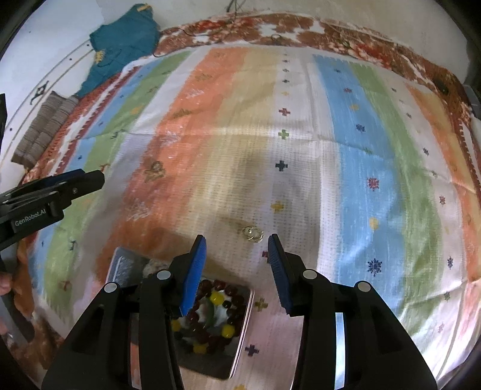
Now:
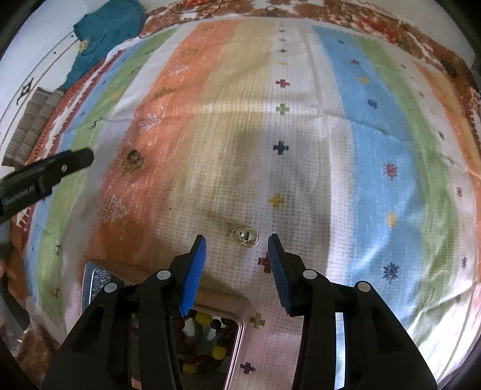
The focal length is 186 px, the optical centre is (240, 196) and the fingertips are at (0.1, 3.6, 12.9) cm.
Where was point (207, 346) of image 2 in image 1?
[217, 327]
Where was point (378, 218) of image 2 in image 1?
[361, 221]
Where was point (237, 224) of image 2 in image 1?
[246, 224]
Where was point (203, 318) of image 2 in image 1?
[217, 298]
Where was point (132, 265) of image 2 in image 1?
[152, 258]
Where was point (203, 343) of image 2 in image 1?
[213, 325]
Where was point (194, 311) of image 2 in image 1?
[209, 292]
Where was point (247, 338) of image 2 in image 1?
[251, 322]
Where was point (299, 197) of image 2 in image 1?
[295, 204]
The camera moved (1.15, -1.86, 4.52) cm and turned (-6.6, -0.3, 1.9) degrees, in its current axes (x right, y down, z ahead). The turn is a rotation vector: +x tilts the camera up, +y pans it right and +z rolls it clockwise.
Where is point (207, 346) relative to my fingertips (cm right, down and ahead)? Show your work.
In image 1: (217, 327)
Lens distortion: too large to triangulate
Estimated depth ≈ 12.1 cm
Right of the camera ≈ -2.8 cm
Down from the camera ≈ 13.1 cm
Offset = (right, down, depth) − fingertips = (-2.8, 13.1, 12.1) − (0.1, 3.6, 12.9) = (-2.9, 9.5, -0.8) cm
Between the fingers? no
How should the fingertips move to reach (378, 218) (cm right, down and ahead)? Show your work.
In image 1: (361, 221)
Lens distortion: noticeable, but triangulation still works here
With the camera's turn undone = (361, 221) rotated by (6.6, 0.3, -1.9) degrees = (362, 195)
Shift in y = 195 − 218 = -23 px
Pixels from centre = 195 − 196 = -1 px
Depth = (focal length × move down − pixels from centre × move ahead) ÷ shift = (186 × (-1.86) − (-1) × 4.52) ÷ (-23) = (-345.96 − (-4.52)) ÷ (-23) = -341.44 ÷ (-23) = 14.8 cm
Right of the camera ≈ 14.0 cm
Down from the camera ≈ 2.2 cm
Offset = (right, down, depth) − fingertips = (14.0, 2.2, 14.8) − (0.1, 3.6, 12.9) = (13.9, -1.4, 1.9) cm
Between the fingers? no
